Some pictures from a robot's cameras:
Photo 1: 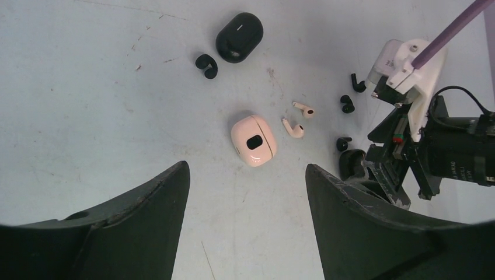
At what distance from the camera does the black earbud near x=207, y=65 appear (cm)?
approximately 26.9 centimetres

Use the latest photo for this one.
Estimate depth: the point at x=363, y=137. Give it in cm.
approximately 37.3 centimetres

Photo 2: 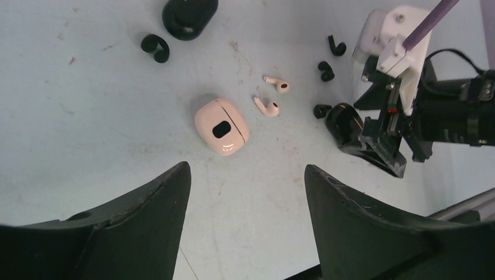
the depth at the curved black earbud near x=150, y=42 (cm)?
approximately 22.5 centimetres

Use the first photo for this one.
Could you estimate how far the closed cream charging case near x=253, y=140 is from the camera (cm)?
approximately 26.7 centimetres

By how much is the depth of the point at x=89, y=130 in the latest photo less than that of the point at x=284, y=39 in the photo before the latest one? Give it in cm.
11.9 centimetres

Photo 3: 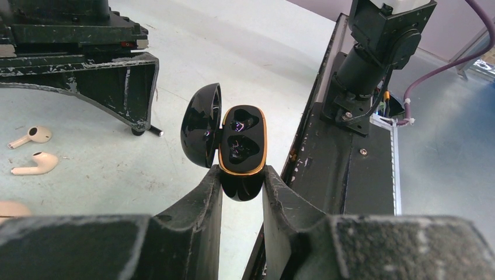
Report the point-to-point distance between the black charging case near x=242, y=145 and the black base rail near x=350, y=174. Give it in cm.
approximately 21.3 centimetres

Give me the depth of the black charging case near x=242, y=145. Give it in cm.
approximately 12.1 centimetres

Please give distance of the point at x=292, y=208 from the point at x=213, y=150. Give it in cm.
approximately 4.8 centimetres

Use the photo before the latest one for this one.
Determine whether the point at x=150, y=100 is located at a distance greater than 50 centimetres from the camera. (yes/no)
no

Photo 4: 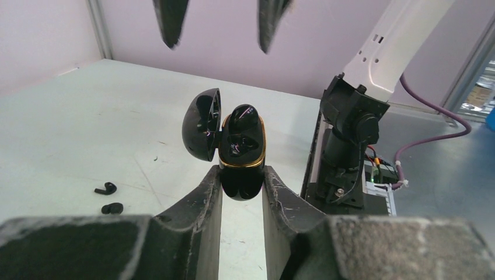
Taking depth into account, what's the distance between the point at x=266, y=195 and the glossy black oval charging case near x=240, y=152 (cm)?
approximately 2.4 centimetres

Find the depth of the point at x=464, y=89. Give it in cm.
approximately 58.6 centimetres

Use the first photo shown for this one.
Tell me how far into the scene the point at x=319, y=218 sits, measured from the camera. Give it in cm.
approximately 12.2 centimetres

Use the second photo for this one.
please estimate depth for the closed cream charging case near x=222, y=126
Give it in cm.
approximately 23.7 centimetres

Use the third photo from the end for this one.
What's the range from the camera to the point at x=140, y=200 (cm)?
approximately 9.2 centimetres

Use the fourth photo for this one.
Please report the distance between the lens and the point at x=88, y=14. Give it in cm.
approximately 75.4 centimetres

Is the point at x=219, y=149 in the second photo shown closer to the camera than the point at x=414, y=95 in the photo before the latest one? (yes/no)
yes

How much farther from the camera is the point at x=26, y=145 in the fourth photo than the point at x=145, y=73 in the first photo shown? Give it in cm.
19.6 centimetres

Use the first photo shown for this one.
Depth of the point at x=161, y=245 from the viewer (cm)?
approximately 11.1 centimetres

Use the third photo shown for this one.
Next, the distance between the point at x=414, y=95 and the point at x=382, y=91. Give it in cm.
approximately 15.0 centimetres

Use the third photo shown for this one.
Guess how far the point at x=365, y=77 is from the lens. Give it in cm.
approximately 35.1 centimetres

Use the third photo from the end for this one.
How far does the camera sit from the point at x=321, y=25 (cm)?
approximately 33.4 centimetres

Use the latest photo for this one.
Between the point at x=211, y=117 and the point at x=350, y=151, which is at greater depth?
the point at x=350, y=151

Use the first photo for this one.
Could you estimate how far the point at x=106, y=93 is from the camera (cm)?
approximately 23.1 centimetres

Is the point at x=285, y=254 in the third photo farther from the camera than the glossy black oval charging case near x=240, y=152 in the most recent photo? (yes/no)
no

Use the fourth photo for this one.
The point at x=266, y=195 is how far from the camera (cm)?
approximately 11.0 centimetres

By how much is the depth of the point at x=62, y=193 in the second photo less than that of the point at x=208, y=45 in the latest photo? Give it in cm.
52.8 centimetres

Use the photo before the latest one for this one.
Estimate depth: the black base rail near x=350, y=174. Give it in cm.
approximately 29.2 centimetres

